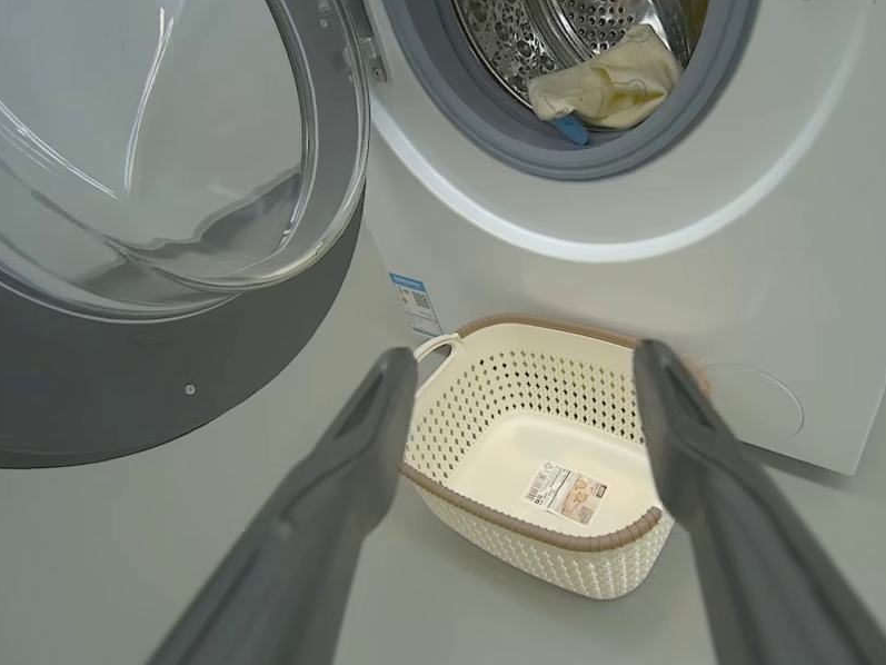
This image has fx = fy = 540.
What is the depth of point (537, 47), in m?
0.53
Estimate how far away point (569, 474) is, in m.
0.57
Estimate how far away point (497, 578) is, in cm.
49.6
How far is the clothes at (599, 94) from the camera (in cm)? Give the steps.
Actual span ~ 12.0 cm
Opposite edges: (548, 120), (674, 57)
Span in the image = sqrt((674 - 548)**2 + (120 - 57)**2) = 141 px
Depth = focal length * actual span / span in the image = 540 * 12.0 / 141 = 46.0 cm
